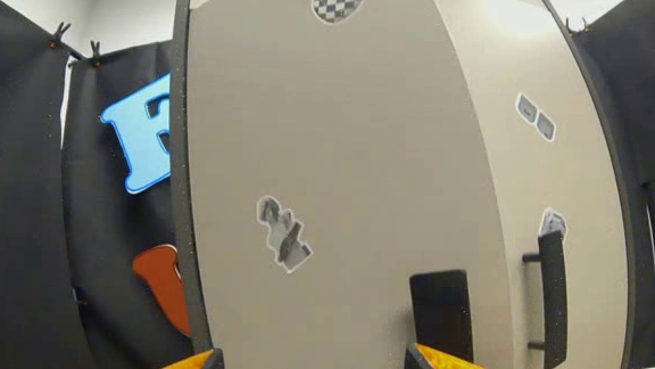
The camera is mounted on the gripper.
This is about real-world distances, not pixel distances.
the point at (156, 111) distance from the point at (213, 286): 0.810 m
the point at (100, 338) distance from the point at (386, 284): 0.946 m
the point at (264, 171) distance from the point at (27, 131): 0.818 m
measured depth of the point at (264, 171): 0.288 m
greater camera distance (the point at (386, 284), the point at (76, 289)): the point at (76, 289)
